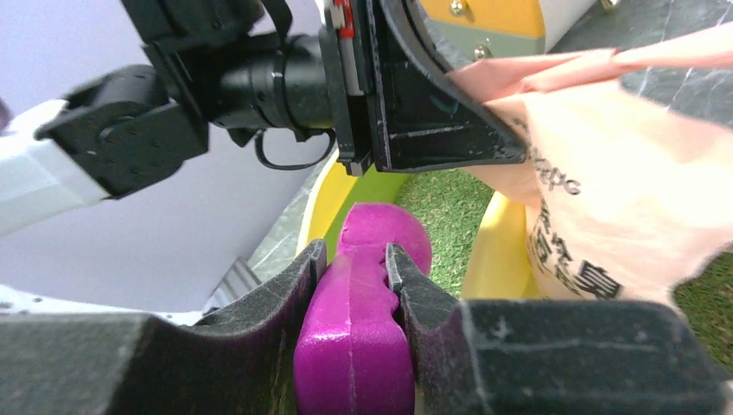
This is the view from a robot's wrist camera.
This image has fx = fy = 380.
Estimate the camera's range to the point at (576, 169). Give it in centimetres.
15.2 cm, roughly.

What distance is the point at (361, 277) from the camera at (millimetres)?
Its depth is about 108 mm.

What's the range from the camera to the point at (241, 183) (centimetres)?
The depth is 68.7 cm.

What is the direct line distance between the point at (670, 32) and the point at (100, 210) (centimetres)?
It's about 80.7 cm.

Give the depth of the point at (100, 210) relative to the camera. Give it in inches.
22.4 in, roughly.

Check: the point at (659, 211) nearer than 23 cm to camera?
Yes

